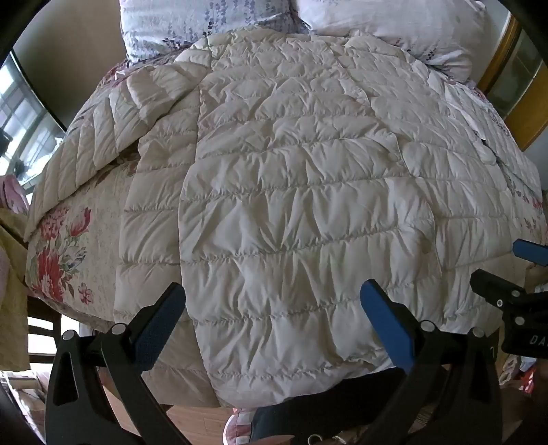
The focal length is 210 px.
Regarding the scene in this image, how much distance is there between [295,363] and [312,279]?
0.202ft

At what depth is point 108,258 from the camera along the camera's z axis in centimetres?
17.3

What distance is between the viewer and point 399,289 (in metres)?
0.13

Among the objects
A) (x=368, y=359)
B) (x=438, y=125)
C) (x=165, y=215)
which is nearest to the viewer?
(x=368, y=359)

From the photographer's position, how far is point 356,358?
0.12 metres

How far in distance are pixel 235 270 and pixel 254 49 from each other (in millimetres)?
334

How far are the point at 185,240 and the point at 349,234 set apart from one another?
122mm

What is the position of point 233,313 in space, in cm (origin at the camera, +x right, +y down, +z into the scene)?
(-2.7, 6.0, 13.4)

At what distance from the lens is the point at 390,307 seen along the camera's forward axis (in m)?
0.08

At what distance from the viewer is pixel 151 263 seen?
148 millimetres

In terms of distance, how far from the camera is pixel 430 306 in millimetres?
119

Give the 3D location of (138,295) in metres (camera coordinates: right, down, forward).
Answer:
(-0.109, 0.057, 0.139)

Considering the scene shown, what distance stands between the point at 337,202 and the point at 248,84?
188mm

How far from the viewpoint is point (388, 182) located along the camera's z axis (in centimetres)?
15.6

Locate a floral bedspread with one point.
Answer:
[65, 253]

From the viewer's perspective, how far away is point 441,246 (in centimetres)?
13.4

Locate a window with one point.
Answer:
(20,130)

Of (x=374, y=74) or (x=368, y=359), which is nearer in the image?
(x=368, y=359)

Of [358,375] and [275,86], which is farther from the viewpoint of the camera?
[275,86]
